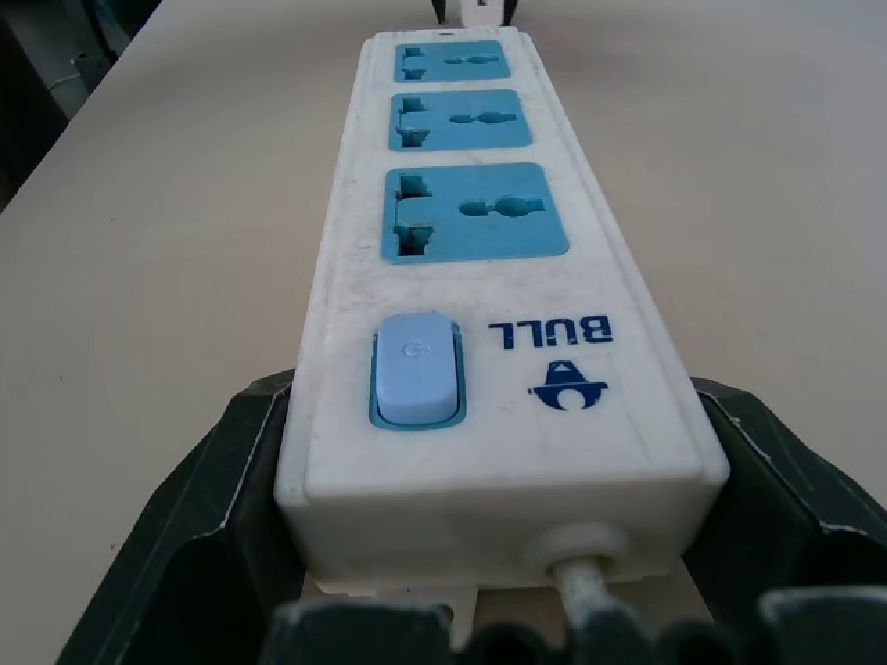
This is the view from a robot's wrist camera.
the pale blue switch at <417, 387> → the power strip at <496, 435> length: 11 millimetres
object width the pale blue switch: 10 millimetres
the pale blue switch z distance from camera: 68 millimetres
